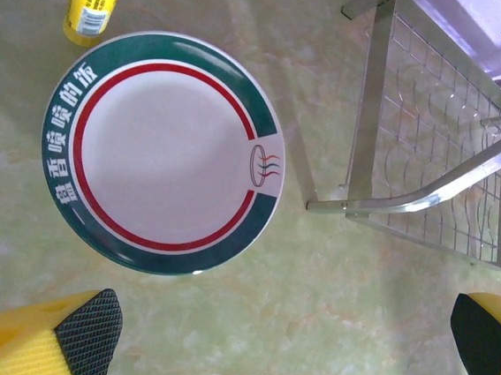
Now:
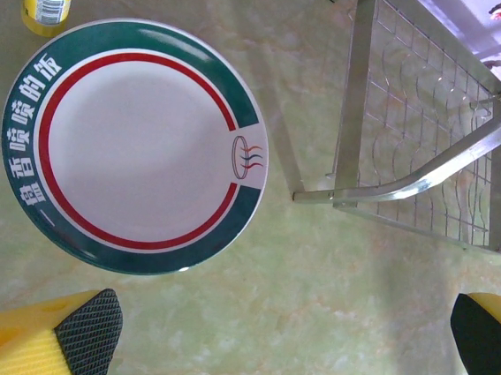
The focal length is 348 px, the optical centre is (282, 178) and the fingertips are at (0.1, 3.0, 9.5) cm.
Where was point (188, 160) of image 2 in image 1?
[209, 166]
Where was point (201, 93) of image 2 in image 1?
[223, 102]
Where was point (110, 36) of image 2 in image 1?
[141, 47]
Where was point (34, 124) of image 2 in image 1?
[71, 128]
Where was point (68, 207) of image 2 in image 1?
[97, 207]
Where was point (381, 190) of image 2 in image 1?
[393, 202]
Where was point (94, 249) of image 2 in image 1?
[120, 248]
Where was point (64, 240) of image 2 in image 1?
[93, 238]
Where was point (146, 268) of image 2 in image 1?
[165, 269]
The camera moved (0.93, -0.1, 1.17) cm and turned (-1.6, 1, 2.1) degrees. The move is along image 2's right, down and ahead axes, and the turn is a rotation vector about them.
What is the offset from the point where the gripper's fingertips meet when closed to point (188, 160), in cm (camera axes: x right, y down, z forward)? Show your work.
Match in image 1: (209, 166)
Lens distortion: small
With the camera's turn undone = (209, 166) rotated by (1.6, -1, -2.1) degrees = (202, 159)
Shift in x = 202 − 188 = 14 px
Pixels from centre = 202 − 282 = -80 px
Depth = (focal length × move right − pixels from centre × move ahead) ÷ shift = (348 × 0.93 − (-80) × 1.17) ÷ 14 = (323.64 − (-93.6)) ÷ 14 = 417.24 ÷ 14 = 29.8 cm
Right of the camera = (x − centre x) × depth ÷ focal length = (188 − 282) × 29.8 ÷ 348 = -8.0 cm
Down from the camera = (y − centre y) × depth ÷ focal length = (160 − 178) × 29.8 ÷ 348 = -1.5 cm
Offset = (right, down, depth) − fingertips = (-8.0, -1.5, 29.8) − (0.1, 3.0, 9.5) = (-8.1, -4.5, 20.3) cm
Between the fingers? no
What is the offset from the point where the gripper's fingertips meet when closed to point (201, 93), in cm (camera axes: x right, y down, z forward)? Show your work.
Match in image 1: (223, 102)
Lens distortion: small, but there's too little parallax to triangulate reliably
Depth by eye ≈ 31.2 cm
Right of the camera ≈ -7.4 cm
Down from the camera ≈ -7.7 cm
Offset = (right, down, depth) − fingertips = (-7.4, -7.7, 31.2) − (0.1, 3.0, 9.5) = (-7.5, -10.7, 21.7) cm
Between the fingers? no
